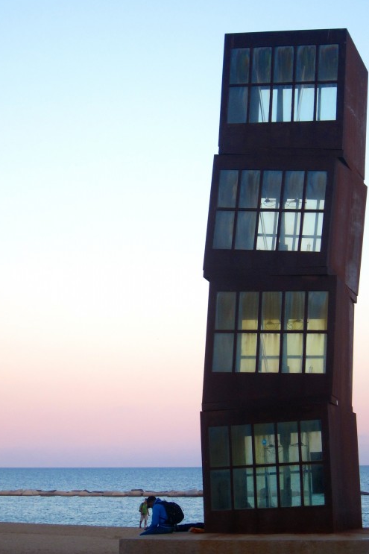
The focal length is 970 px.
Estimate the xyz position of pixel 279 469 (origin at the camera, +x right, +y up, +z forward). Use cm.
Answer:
(199, -403, 2033)

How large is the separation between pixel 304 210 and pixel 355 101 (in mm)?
3349

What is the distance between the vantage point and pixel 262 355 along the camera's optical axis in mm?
20774

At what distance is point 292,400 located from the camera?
800 inches

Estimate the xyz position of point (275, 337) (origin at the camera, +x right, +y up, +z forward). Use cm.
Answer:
(195, -129, 2075)

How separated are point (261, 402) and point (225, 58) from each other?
7.88 metres

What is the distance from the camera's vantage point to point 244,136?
71.4 ft

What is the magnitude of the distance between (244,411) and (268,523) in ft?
7.76

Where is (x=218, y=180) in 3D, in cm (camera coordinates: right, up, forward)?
(77, 217, 2164)

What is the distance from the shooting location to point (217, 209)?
70.5 ft

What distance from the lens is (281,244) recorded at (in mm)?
21025

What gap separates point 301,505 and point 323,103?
8.74 meters

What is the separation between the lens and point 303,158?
21.3 meters

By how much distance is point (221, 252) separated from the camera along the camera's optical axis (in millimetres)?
21295

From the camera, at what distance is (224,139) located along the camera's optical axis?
21.9 meters

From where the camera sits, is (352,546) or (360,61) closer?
(352,546)

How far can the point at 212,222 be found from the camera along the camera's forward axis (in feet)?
70.3

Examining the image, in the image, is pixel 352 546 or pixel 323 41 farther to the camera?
pixel 323 41

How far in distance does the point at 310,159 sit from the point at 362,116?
9.51 ft

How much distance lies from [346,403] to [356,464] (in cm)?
150
